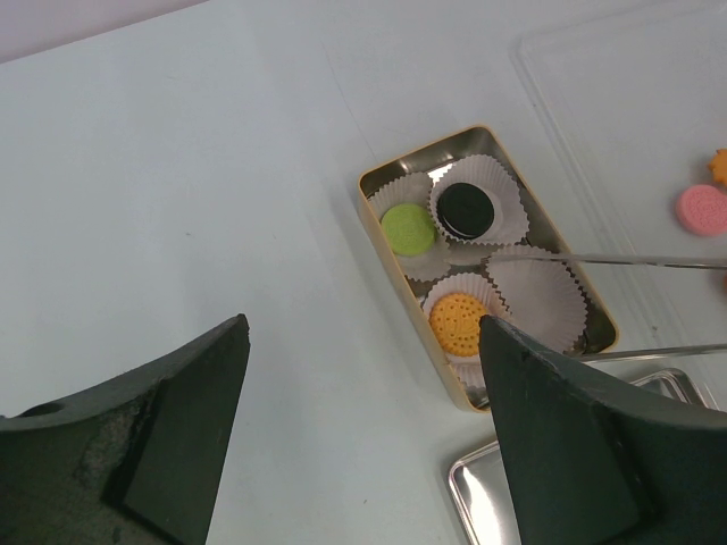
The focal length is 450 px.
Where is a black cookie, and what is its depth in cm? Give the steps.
Location: (466, 210)
Opposite edges: (448, 188), (483, 233)
Size in pixels = √((483 − 448)² + (233 − 188)²) = 57 px
Physical size ≈ 4.5 cm
Distance from the camera = focal length × physical size / size in pixels = 450 × 4.5 / 57 = 35.5 cm
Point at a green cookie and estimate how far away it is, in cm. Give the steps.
Location: (407, 224)
Opposite edges: (398, 206), (421, 252)
Size in pixels = √((421 − 398)² + (252 − 206)²) = 51 px
Physical size ≈ 4.3 cm
Distance from the camera = focal length × physical size / size in pixels = 450 × 4.3 / 51 = 37.9 cm
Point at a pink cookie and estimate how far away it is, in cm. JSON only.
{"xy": [702, 203], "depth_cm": 36.2}
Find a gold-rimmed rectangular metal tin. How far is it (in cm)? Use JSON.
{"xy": [475, 141], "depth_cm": 34.8}
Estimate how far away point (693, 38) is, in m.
0.420
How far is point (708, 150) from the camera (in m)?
0.386
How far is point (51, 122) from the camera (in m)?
0.399
